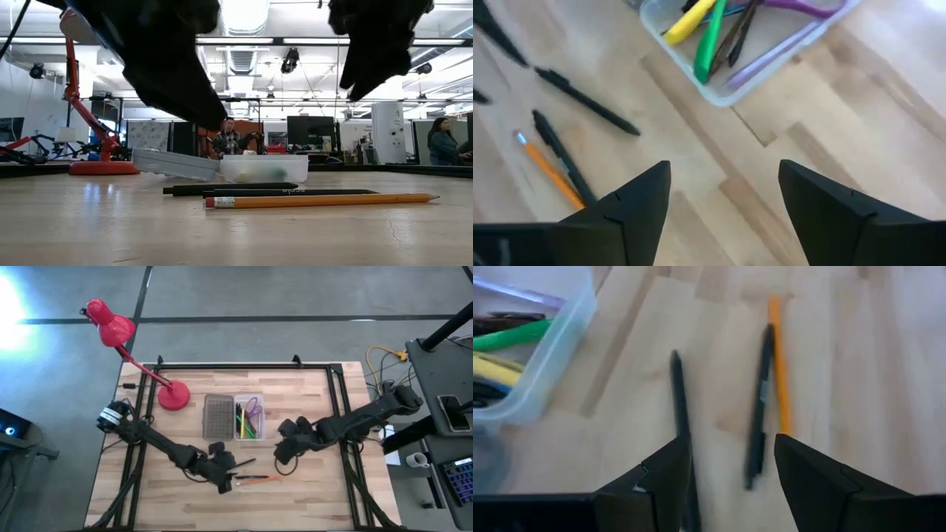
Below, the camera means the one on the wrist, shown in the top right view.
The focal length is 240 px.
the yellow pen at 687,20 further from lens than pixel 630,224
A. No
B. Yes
B.
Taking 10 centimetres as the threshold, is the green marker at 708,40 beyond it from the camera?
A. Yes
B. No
A.
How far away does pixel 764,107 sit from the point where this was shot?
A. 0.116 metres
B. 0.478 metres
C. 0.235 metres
C.
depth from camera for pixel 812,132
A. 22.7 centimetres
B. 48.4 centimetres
A.
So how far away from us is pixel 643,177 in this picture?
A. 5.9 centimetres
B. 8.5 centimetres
B.
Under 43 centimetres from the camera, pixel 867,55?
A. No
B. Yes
B.
